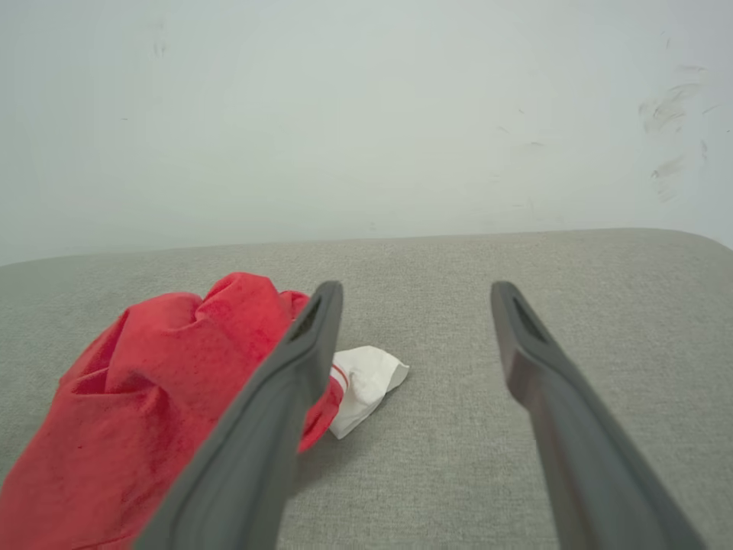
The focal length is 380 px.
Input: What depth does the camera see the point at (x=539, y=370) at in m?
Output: ~0.073 meters
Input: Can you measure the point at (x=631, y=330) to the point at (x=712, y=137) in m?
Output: ~0.439 meters
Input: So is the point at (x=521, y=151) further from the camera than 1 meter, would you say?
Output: no
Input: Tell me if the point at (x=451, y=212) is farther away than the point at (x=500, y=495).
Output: yes
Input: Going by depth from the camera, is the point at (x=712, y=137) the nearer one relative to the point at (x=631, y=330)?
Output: no
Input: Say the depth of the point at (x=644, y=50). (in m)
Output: ~0.447 meters
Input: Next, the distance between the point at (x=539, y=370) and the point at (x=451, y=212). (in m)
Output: ~0.571 meters
